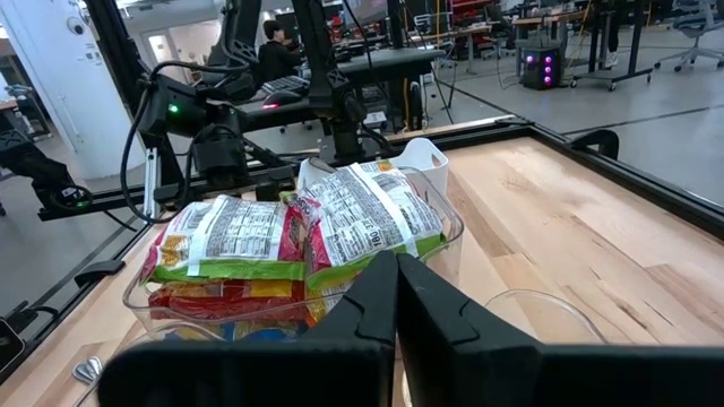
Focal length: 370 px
depth to the spot at pixel <673, 103>: 3.7 metres
est. distance the spot at pixel <18, 96> to the spot at pixel <330, 112>: 4.5 metres
the spot at pixel <635, 93> depth from viewpoint: 4.1 metres
the spot at pixel <585, 291> camera distance: 0.3 metres
the spot at pixel <18, 96> z distance from camera: 3.6 metres
depth at the spot at pixel <330, 112>: 0.7 metres
sensor-to-spot at pixel <704, 72> distance: 4.5 metres
